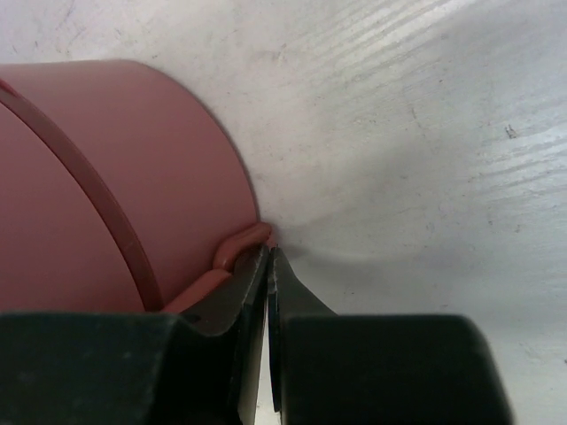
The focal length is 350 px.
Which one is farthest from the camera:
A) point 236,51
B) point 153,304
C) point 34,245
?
point 236,51

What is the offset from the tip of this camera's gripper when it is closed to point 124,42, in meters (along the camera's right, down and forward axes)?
(-0.064, -0.095, 0.003)

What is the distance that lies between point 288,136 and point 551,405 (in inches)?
5.82

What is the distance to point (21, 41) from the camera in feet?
0.590

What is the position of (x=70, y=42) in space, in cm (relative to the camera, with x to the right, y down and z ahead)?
(-10.3, -8.5, 16.6)

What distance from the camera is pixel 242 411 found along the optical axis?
7.5cm

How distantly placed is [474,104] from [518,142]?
0.018m

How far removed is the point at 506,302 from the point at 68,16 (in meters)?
0.224

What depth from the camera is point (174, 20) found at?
0.138m

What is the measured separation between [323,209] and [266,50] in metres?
0.065

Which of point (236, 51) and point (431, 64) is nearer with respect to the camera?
point (431, 64)

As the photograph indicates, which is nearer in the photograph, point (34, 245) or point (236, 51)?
point (34, 245)

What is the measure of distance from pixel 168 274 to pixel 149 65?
0.096 meters

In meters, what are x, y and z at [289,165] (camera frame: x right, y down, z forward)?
(0.002, -0.022, 0.142)

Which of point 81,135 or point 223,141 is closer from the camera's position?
point 81,135

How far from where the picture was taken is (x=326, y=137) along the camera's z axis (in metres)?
0.131

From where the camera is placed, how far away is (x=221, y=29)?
0.431 feet

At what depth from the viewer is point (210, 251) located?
0.431 ft

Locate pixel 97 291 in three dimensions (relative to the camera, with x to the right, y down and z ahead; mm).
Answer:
(-53, 21, 97)

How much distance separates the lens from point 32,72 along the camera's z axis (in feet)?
0.359

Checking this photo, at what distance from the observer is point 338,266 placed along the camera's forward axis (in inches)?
5.97

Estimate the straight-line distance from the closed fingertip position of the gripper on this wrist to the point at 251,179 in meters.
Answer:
0.035

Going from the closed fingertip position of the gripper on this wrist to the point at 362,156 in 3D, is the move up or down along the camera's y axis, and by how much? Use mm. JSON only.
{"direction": "up", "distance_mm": 39}

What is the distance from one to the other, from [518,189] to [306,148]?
0.241 feet

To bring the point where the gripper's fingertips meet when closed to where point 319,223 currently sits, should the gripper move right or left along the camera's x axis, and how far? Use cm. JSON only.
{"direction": "right", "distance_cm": 2.1}

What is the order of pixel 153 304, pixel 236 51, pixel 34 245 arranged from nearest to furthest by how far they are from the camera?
1. pixel 34 245
2. pixel 153 304
3. pixel 236 51

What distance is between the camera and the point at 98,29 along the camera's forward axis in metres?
0.156
